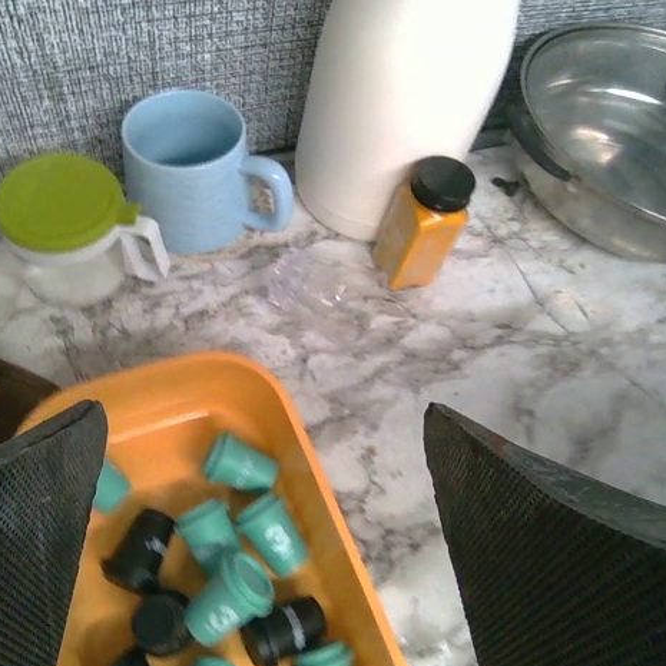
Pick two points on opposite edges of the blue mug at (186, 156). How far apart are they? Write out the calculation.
Physical size ≈ 12.3 cm
Endpoints: (143, 100), (242, 231)
Size in pixels = √((242 - 143)² + (231 - 100)²) = 164 px
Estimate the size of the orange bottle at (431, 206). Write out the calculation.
Physical size ≈ 10.7 cm
Endpoints: (390, 286), (456, 160)
Size in pixels = √((456 - 390)² + (286 - 160)²) = 142 px
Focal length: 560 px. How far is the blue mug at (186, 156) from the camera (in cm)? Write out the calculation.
Distance = focal length · physical size / size in pixels = 560 · 12.3 / 164 = 42.0 cm
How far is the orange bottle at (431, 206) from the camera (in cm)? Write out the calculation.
Distance = focal length · physical size / size in pixels = 560 · 10.7 / 142 = 42.2 cm
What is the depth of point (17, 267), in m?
0.44
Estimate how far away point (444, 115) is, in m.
0.38
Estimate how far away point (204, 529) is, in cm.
32.5
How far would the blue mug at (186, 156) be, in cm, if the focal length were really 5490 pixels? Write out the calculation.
Distance = focal length · physical size / size in pixels = 5490 · 12.3 / 164 = 411.8 cm
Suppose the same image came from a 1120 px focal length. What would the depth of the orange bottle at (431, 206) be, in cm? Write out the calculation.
Distance = focal length · physical size / size in pixels = 1120 · 10.7 / 142 = 84.4 cm
